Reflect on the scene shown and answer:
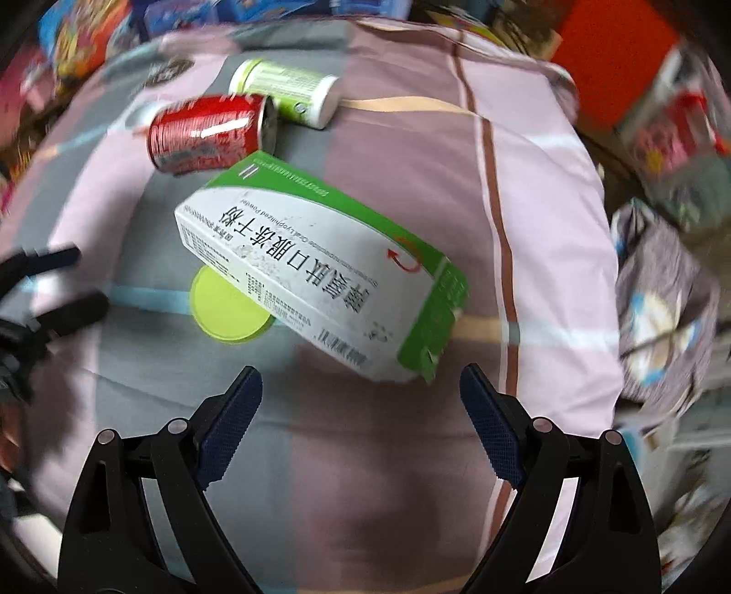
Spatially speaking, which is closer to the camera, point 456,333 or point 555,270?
point 456,333

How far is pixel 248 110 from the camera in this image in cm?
14.3

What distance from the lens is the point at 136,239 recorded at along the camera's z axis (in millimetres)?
161

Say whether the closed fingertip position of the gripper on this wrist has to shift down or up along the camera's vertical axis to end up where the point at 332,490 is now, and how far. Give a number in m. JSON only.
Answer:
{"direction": "down", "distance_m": 0.078}

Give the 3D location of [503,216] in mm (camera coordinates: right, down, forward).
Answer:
(116, -64, 204)

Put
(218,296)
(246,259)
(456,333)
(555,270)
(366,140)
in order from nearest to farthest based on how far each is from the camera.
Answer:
(246,259) → (218,296) → (456,333) → (555,270) → (366,140)

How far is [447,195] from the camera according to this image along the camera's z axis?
20.4 cm

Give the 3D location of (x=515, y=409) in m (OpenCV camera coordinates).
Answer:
(0.051, 0.038, 0.078)

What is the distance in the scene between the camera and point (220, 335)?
0.481 ft

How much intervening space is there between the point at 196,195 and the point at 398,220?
5.25 inches

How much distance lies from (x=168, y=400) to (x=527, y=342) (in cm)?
24.6

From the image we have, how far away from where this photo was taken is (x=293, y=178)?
6.03 inches

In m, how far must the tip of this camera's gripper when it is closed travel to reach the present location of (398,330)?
0.026

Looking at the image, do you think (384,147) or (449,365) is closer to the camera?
(449,365)

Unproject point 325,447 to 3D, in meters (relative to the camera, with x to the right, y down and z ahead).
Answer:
(-0.021, 0.087, 0.143)

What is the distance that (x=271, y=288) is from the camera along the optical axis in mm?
129

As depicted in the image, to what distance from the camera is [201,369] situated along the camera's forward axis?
145 mm

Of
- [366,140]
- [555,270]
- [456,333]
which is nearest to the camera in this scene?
[456,333]

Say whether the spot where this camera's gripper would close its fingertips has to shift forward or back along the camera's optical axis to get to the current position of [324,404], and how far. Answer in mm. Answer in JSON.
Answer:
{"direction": "forward", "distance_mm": 21}

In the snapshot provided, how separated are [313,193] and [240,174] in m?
0.047

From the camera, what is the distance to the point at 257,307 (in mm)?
153

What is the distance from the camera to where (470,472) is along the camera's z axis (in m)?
0.145

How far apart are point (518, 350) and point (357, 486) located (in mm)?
139

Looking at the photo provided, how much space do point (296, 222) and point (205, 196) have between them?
0.056 metres

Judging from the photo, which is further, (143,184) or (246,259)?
(143,184)

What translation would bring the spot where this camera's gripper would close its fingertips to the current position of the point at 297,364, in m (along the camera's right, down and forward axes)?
(-0.038, 0.004, 0.026)

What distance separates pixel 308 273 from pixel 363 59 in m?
0.276
